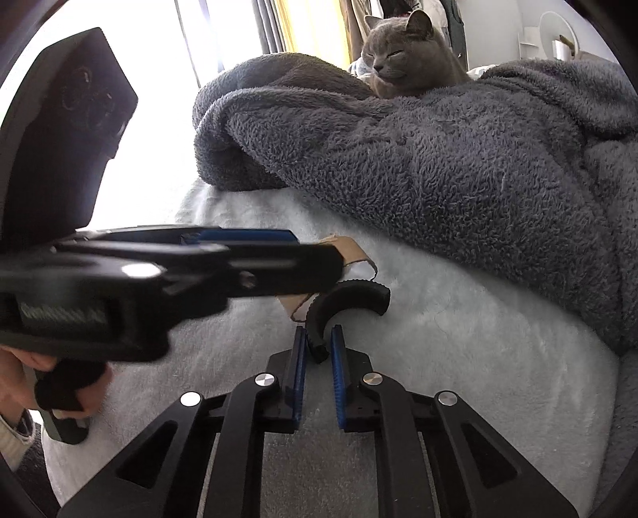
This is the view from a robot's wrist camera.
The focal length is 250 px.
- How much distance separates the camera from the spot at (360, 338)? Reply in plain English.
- It's 12.2 centimeters away.
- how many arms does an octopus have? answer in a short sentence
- an octopus has eight arms.
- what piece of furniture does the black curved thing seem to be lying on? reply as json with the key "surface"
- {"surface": "bed"}
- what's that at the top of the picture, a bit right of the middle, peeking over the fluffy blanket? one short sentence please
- it's a grey cat with its eyes closed.
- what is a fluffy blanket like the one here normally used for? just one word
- warmth
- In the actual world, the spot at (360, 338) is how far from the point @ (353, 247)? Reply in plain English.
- About 4.7 centimeters, straight-line.
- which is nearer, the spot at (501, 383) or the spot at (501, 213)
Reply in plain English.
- The closer one is the spot at (501, 383).
